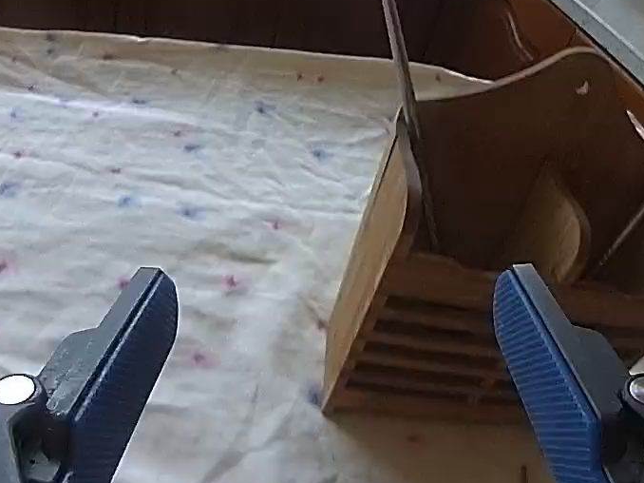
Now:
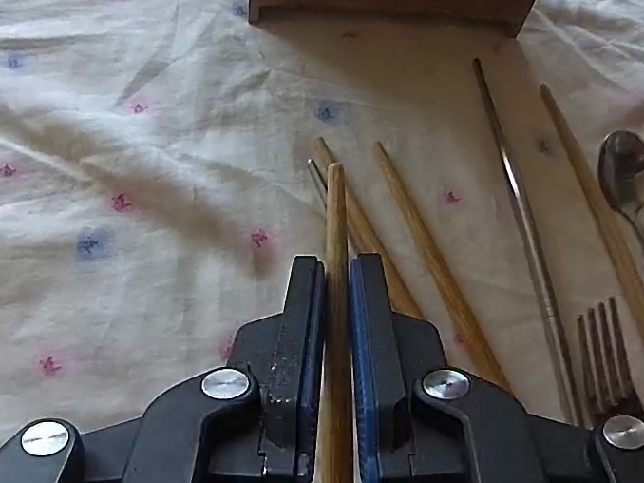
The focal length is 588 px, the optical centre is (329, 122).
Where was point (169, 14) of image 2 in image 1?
[248, 394]
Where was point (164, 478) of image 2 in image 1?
on the gripper
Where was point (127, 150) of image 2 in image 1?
out of view
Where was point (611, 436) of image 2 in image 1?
on the gripper
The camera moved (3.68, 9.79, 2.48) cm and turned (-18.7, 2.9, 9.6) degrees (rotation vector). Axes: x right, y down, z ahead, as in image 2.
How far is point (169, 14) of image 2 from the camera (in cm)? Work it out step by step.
Match in image 1: (248, 394)
Lens distortion: too large to triangulate
Estimated depth ≈ 26.1 cm
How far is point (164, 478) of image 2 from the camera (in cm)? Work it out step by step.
Match in image 1: it moves with the camera, so can't triangulate
Estimated depth ≈ 5.5 cm
